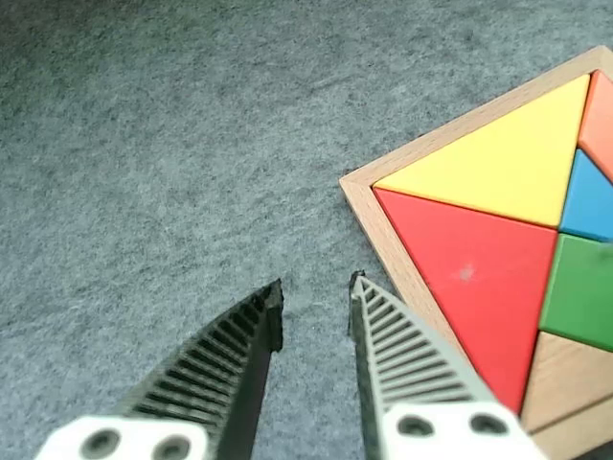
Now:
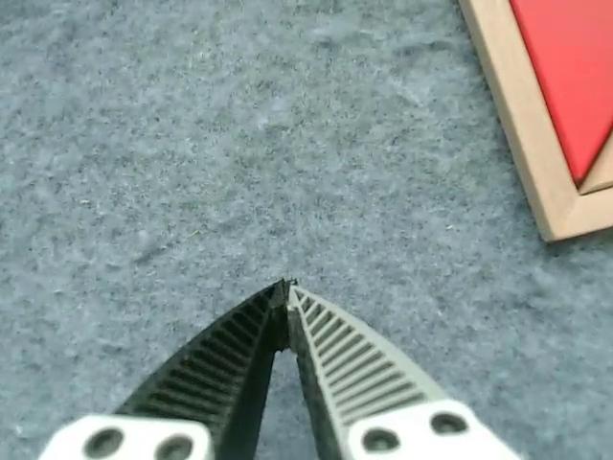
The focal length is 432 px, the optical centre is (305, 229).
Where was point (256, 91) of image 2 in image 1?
hidden
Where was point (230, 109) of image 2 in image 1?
hidden
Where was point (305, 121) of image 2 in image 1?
[278, 384]
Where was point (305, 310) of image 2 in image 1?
on the gripper
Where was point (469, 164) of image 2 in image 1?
hidden
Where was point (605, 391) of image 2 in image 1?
out of view
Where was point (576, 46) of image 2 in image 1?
[482, 306]
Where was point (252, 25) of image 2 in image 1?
[229, 305]
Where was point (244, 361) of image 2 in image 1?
on the gripper
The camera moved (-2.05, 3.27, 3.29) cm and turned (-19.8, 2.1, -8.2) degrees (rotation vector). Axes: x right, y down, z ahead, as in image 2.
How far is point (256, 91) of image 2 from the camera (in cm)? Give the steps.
Same point in image 1: hidden, so can't triangulate
Estimated depth ≈ 14.6 cm
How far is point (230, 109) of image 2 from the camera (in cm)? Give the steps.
Same point in image 1: hidden, so can't triangulate
Estimated depth ≈ 14.7 cm
